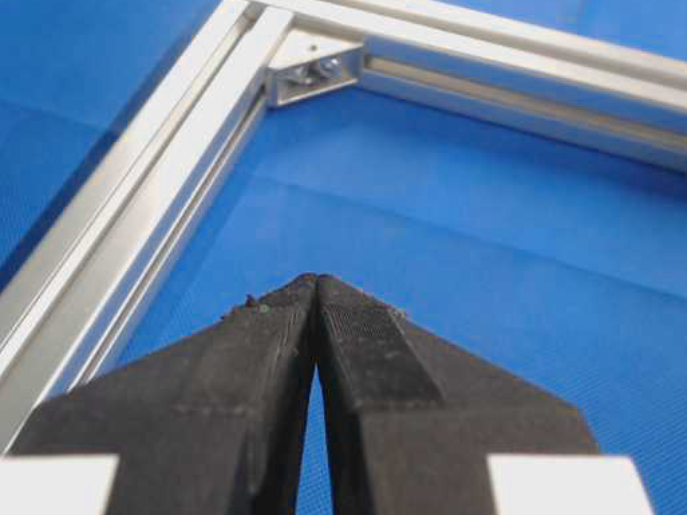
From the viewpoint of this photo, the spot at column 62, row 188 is 30 centimeters away.
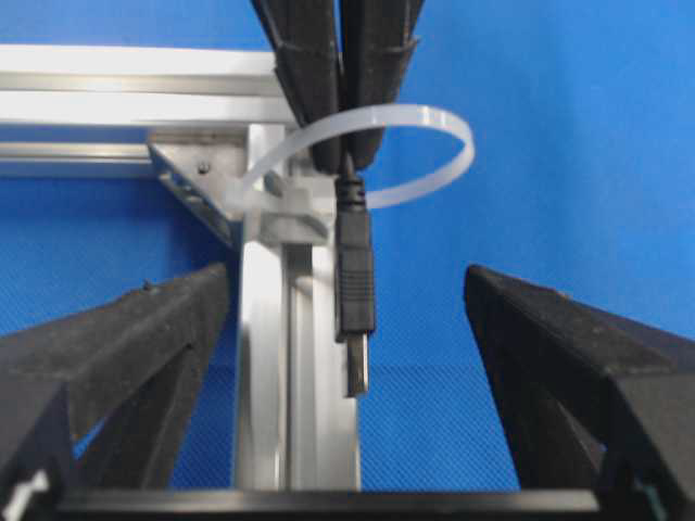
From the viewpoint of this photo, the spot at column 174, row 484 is 18 centimeters away.
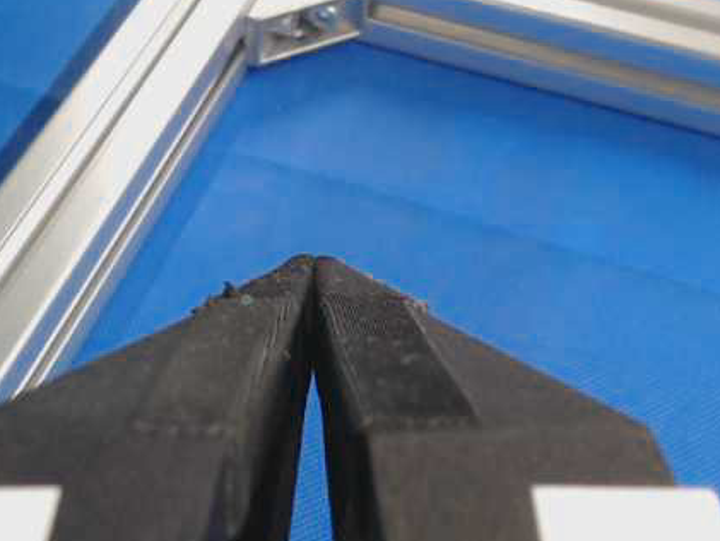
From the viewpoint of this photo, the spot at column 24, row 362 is 24 centimeters away.
